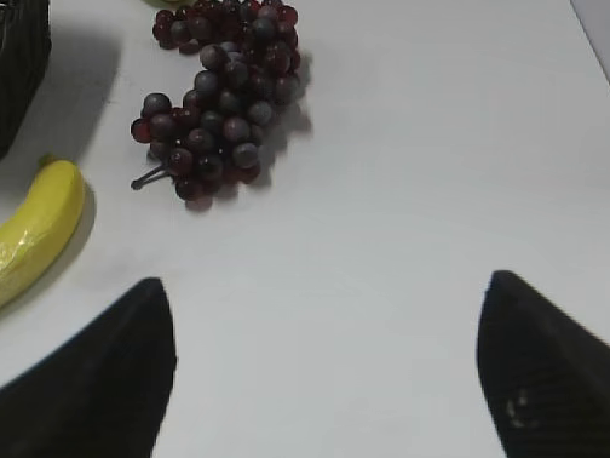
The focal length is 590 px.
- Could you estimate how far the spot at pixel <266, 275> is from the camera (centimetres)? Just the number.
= 36.7
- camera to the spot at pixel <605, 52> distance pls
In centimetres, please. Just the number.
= 45.5
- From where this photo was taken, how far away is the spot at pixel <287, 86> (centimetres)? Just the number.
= 40.9
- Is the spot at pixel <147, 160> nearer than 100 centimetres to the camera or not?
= yes
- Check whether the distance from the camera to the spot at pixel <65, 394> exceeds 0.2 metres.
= no
